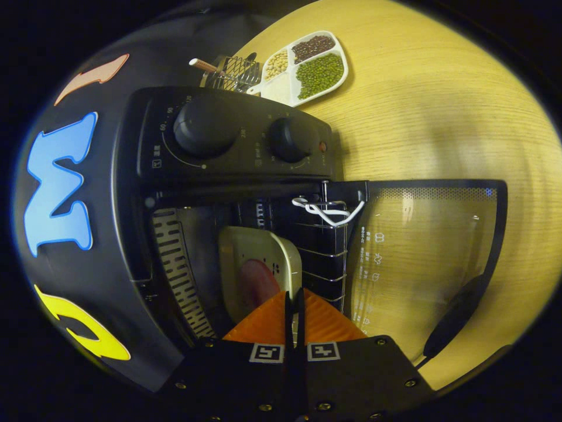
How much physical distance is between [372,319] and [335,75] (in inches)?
13.09

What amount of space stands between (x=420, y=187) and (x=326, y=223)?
0.303 ft

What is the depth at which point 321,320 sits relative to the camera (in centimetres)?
8.9

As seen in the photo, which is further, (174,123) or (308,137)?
(308,137)

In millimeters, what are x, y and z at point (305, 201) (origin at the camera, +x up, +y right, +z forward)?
(8, 19, 144)

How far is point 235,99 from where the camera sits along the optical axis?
0.101m

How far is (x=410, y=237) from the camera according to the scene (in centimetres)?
14.0

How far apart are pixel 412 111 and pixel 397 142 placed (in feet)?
0.131

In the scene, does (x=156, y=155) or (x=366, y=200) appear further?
(x=366, y=200)

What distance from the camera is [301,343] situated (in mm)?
68

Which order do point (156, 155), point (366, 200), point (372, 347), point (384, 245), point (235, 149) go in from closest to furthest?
point (372, 347)
point (156, 155)
point (235, 149)
point (366, 200)
point (384, 245)

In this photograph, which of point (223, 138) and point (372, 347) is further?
point (223, 138)

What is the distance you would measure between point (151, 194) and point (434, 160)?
0.660 feet

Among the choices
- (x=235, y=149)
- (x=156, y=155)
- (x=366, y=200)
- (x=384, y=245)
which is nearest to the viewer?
(x=156, y=155)

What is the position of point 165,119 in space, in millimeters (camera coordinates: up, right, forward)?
(56, -64, 76)

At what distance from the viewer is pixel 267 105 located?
11.9cm

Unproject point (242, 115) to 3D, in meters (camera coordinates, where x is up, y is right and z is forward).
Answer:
(0.071, -0.026, 0.106)

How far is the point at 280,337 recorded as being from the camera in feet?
0.244

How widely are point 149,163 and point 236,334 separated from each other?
109 millimetres

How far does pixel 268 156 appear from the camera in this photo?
0.401 feet

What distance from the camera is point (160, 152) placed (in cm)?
7.7

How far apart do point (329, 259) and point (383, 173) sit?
0.340 feet

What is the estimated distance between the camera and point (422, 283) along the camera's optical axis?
5.08 inches
